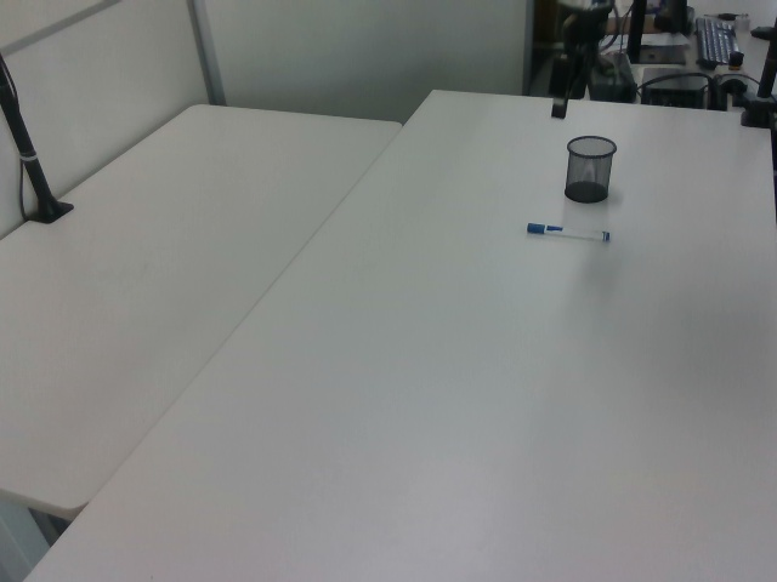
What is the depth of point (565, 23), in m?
1.074
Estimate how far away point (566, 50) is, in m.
1.091
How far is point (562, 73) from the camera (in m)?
1.082
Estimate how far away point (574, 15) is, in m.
1.075
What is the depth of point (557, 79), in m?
1.087
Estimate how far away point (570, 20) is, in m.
1.066
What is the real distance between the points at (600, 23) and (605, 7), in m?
0.032
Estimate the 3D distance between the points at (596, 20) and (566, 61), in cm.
6.9
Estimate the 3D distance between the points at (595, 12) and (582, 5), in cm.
3.4
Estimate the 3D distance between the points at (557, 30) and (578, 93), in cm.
14.1
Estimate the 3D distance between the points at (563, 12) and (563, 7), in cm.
1.8
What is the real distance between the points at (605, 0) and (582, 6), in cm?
3.5
